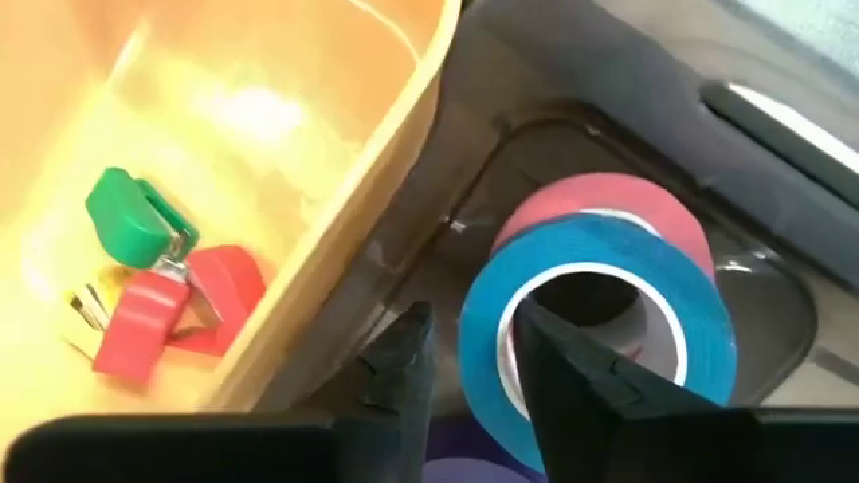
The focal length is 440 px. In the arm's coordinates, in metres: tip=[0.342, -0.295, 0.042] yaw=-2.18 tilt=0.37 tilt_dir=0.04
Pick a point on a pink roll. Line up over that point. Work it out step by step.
Pink roll: at (671, 213)
Spot straight below the gripper: (479, 313)
Error right in the picture ≈ 0.046 m
Error up in the picture ≈ 0.025 m
Picture right, in the arm's axes = (cos(yaw), sin(yaw)) = (cos(-2.18), sin(-2.18)) = (-0.572, -0.820)
Picture up, in the arm's axes = (-sin(yaw), cos(yaw)) = (0.820, -0.572)
Move = error right · picture right + error up · picture up = 0.046 · (-0.572, -0.820) + 0.025 · (0.820, -0.572) = (-0.006, -0.052) m
Target = tip + move = (0.342, -0.295) + (-0.006, -0.052) = (0.336, -0.347) m
Length of the move = √((-0.006)² + (-0.052)²) = 0.052 m
Lined up before moving (within 0.02 m)? 0.052 ≥ 0.02, so no
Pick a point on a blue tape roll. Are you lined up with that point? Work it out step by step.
Blue tape roll: at (599, 315)
Spot straight below the gripper: (479, 313)
Error right in the picture ≈ 0.033 m
Error up in the picture ≈ -0.007 m
Picture right, in the arm's axes = (cos(yaw), sin(yaw)) = (cos(-2.18), sin(-2.18)) = (-0.572, -0.820)
Picture up, in the arm's axes = (-sin(yaw), cos(yaw)) = (0.820, -0.572)
Move = error right · picture right + error up · picture up = 0.033 · (-0.572, -0.820) + (-0.007) · (0.820, -0.572) = (-0.025, -0.023) m
Target = tip + move = (0.342, -0.295) + (-0.025, -0.023) = (0.317, -0.318) m
Length of the move = √((-0.025)² + (-0.023)²) = 0.034 m
Lined up (within 0.02 m)? 0.034 ≥ 0.02, so no
